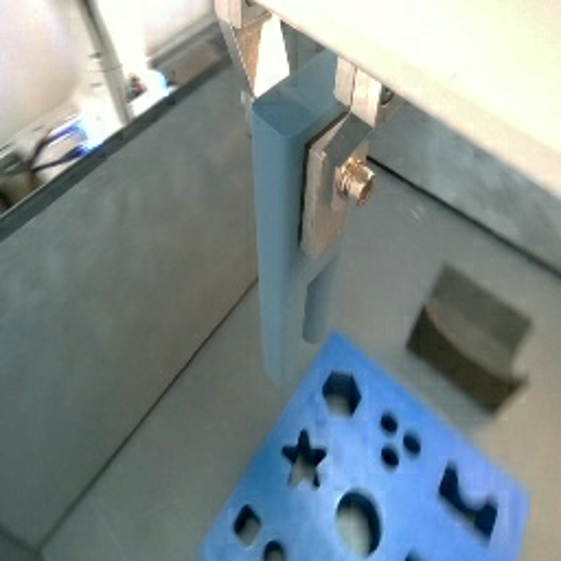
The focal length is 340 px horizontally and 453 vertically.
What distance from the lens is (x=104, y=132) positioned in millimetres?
554

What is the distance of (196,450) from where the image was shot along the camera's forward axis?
40.2 cm

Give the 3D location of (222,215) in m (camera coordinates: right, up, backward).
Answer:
(-0.071, 0.069, -0.475)

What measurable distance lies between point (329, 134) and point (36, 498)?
0.410 metres

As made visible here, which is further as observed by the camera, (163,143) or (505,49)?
(163,143)

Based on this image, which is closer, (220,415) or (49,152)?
(220,415)

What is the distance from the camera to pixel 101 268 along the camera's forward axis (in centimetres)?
38.9

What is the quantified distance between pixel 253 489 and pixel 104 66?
19.23 inches

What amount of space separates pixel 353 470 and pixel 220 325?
228 millimetres

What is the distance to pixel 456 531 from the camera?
31.5 centimetres

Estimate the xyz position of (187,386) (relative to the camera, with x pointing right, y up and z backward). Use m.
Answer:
(-0.111, -0.100, -0.439)

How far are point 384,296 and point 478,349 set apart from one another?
0.130 metres

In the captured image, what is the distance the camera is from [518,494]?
1.077ft

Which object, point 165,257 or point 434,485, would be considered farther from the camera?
point 165,257

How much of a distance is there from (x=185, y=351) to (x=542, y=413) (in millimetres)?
447

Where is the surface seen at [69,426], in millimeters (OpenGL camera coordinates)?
(-223, -117, -369)

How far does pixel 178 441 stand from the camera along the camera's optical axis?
0.406 m

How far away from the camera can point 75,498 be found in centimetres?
37.4

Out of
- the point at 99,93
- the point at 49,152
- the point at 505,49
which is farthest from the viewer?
the point at 49,152

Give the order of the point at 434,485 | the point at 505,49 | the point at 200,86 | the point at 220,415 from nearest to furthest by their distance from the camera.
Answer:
the point at 505,49 → the point at 434,485 → the point at 220,415 → the point at 200,86

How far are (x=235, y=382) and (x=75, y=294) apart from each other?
0.657 feet

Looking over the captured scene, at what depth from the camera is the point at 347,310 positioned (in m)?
0.488

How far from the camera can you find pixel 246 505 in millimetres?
329
